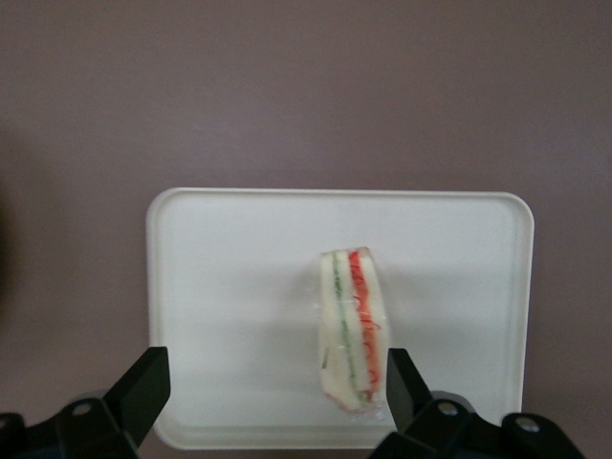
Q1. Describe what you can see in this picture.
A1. A wrapped sandwich with red and green fillings lies on a white rectangular tray on a brownish surface, with the black fingers of your gripper at the bottom of the view.

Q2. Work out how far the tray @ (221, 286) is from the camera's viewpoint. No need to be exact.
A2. About 371 mm

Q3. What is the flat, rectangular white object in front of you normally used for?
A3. It is normally used for holding or carrying food and other items.

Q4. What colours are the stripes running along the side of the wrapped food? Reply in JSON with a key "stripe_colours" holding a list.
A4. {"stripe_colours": ["white", "green", "red"]}

